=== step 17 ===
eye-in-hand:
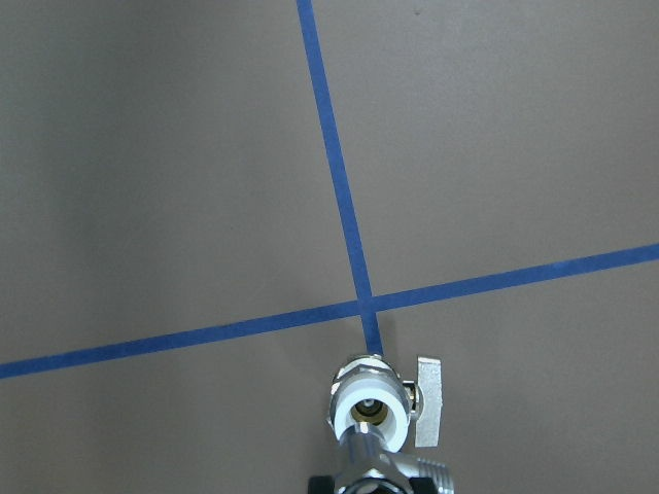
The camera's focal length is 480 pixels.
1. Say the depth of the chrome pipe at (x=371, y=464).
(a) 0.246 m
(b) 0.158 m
(b) 0.158 m
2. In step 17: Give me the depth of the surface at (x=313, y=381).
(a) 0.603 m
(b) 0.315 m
(b) 0.315 m
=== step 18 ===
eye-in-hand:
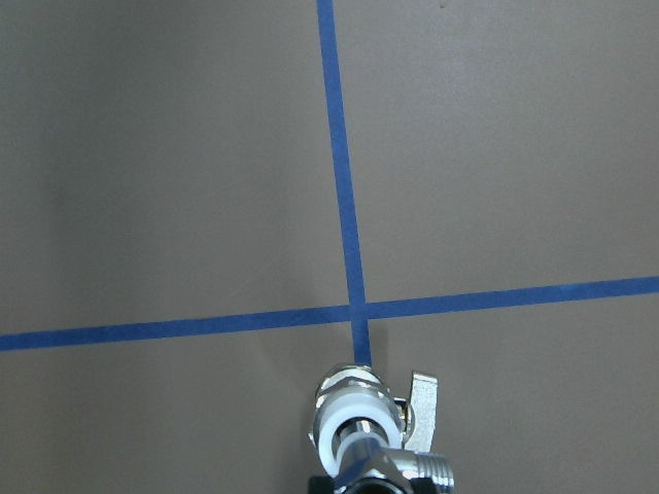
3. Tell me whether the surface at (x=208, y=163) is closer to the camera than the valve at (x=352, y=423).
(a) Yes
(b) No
(b) No
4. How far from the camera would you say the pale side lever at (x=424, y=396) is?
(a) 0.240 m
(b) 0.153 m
(a) 0.240 m
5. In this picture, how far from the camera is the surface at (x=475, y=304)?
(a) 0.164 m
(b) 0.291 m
(b) 0.291 m
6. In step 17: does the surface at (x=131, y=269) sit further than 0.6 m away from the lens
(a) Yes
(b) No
(b) No
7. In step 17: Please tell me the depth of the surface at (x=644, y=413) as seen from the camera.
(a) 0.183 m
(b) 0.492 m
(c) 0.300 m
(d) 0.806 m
(c) 0.300 m
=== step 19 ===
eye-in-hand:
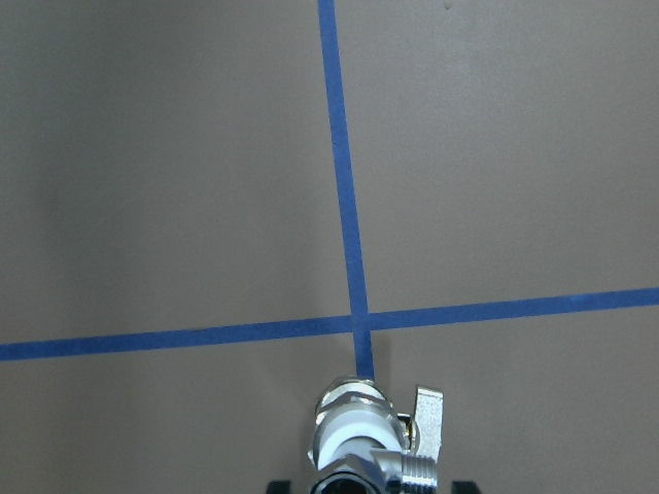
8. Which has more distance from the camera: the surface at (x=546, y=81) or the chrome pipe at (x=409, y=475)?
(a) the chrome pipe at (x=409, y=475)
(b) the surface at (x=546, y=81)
(b) the surface at (x=546, y=81)
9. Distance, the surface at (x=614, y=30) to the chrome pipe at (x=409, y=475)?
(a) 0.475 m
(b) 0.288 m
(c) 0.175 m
(b) 0.288 m
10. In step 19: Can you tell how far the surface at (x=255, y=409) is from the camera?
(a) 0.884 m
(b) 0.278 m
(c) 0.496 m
(b) 0.278 m
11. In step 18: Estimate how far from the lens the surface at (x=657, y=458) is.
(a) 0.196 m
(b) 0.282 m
(b) 0.282 m
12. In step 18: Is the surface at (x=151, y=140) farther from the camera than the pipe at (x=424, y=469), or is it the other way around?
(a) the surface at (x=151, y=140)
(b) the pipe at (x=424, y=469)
(a) the surface at (x=151, y=140)
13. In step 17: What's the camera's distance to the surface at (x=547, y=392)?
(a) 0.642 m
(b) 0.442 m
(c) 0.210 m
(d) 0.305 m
(d) 0.305 m
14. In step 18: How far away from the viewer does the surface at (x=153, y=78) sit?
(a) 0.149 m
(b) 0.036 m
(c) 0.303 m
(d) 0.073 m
(c) 0.303 m
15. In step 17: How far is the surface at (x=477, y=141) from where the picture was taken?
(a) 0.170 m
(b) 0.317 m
(b) 0.317 m
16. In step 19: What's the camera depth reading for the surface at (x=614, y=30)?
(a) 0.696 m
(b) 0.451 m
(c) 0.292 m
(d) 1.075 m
(c) 0.292 m
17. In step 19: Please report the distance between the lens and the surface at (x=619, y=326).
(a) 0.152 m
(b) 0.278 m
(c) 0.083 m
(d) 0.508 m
(b) 0.278 m
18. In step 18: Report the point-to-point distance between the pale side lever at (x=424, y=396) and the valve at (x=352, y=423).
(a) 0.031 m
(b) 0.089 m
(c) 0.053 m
(c) 0.053 m
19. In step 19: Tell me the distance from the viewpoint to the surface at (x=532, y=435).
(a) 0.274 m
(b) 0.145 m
(a) 0.274 m
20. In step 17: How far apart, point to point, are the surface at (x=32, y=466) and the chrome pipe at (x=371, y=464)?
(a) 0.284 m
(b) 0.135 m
(a) 0.284 m
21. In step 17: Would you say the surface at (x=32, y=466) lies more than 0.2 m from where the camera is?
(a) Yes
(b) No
(a) Yes
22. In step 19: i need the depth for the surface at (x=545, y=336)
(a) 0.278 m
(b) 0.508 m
(a) 0.278 m
